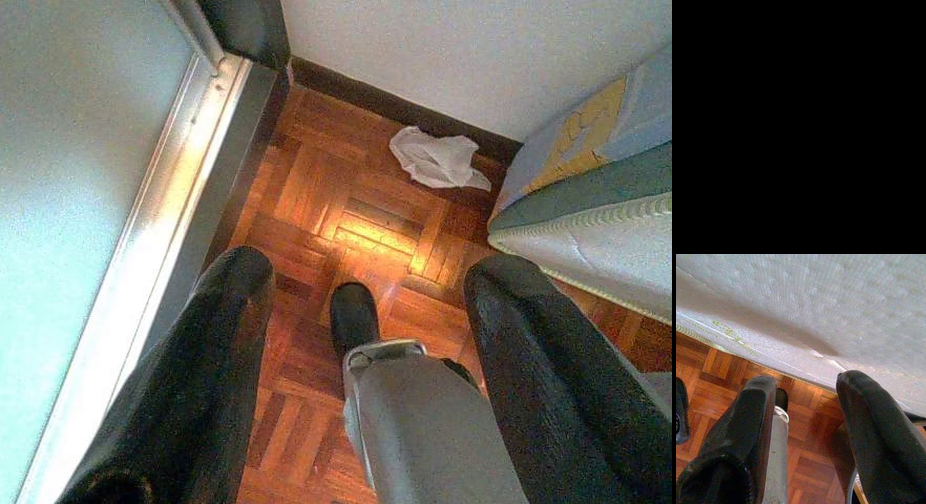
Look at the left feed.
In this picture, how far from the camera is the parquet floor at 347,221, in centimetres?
67.9
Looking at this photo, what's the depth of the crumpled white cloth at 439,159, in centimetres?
66.2
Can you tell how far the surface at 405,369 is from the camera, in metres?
0.266
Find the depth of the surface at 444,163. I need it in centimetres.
66.3
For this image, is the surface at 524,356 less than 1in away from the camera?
No.
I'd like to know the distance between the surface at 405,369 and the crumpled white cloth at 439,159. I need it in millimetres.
465
